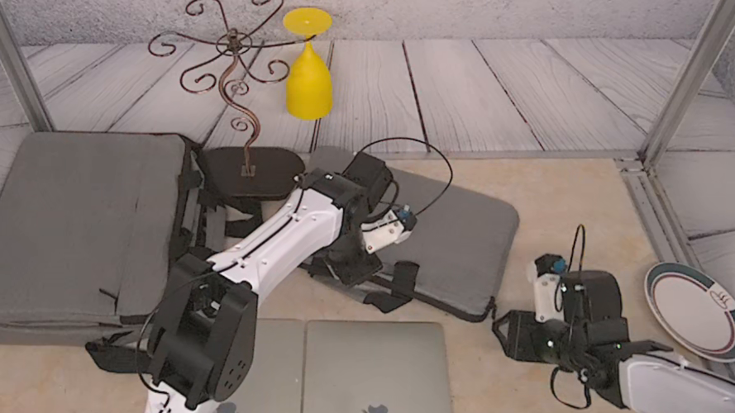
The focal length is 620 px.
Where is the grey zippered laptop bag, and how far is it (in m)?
(84, 234), 1.014 m
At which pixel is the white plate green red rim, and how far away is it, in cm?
(698, 312), 102.2 cm
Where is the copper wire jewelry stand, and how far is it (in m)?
(246, 171), 1.188 m
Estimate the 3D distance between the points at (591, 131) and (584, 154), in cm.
4.8
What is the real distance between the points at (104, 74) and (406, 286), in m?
0.658
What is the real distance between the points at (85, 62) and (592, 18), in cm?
87.7
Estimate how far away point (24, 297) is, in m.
0.920
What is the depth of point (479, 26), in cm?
106.3
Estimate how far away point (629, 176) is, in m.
1.227
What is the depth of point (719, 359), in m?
0.952
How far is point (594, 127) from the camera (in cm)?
123.3
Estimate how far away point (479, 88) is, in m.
1.164
